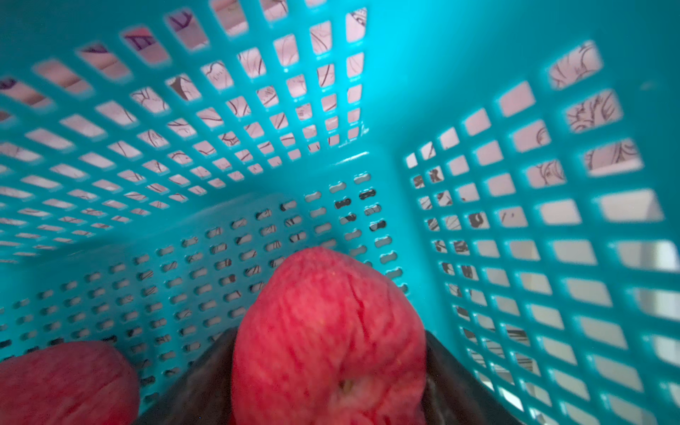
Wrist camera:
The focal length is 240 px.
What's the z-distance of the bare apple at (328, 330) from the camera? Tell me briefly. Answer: From the lens, the bare apple at (328, 330) is about 6.5 cm away.
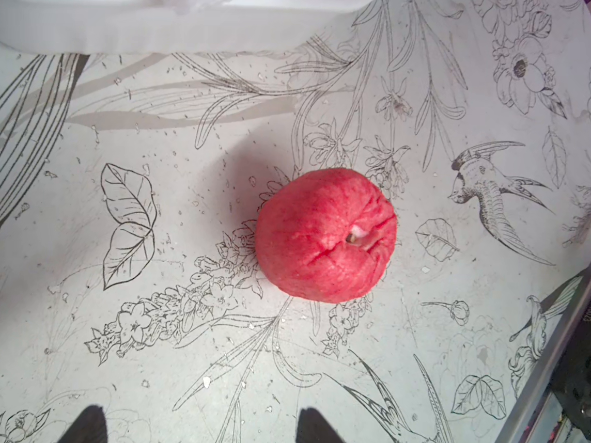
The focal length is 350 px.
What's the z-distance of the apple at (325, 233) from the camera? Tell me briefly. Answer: From the lens, the apple at (325, 233) is about 17.6 cm away.
